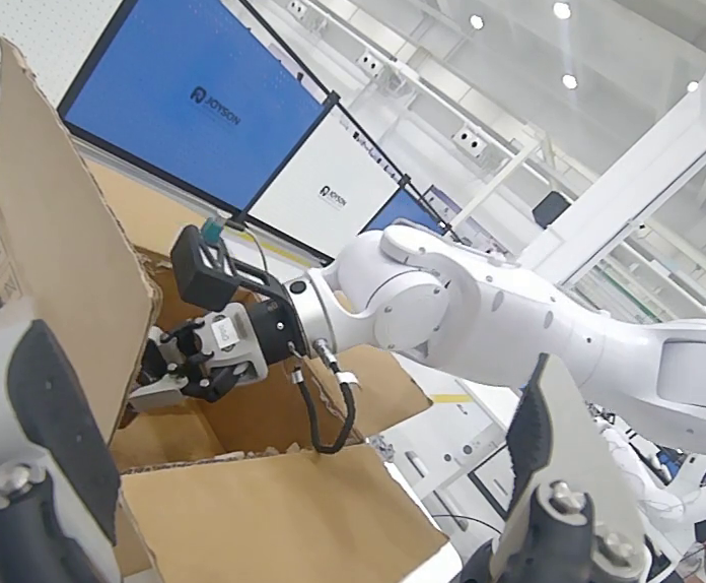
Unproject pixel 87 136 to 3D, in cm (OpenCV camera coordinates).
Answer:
(-138.4, -82.0, 244.5)

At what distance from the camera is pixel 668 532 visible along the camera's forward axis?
5.462 ft

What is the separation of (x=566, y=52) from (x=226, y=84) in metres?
5.553

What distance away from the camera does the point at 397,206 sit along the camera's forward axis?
15.345ft

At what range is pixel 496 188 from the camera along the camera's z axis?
22.483 feet

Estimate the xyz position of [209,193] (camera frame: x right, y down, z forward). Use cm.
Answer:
(-94.7, -65.3, 319.1)

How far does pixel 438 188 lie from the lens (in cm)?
701.0

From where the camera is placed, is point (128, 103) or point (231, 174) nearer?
point (128, 103)

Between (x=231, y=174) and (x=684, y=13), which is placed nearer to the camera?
(x=231, y=174)

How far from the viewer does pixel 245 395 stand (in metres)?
0.560

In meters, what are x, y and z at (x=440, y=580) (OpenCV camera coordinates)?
(0.136, 0.440, 0.715)

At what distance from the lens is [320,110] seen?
328.1 cm

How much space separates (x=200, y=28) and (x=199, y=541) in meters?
2.739

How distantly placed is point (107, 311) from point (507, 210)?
7.103 metres

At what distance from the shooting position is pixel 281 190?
11.782 feet

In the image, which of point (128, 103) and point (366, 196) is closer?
point (128, 103)

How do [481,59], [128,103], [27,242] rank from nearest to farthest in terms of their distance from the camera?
1. [27,242]
2. [128,103]
3. [481,59]

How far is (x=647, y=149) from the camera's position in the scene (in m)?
6.119

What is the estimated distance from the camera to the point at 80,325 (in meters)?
0.222

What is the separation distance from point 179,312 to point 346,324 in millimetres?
225

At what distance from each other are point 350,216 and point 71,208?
4.162 m

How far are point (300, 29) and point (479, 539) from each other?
667.0cm

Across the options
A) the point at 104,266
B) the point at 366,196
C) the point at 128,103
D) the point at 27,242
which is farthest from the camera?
the point at 366,196
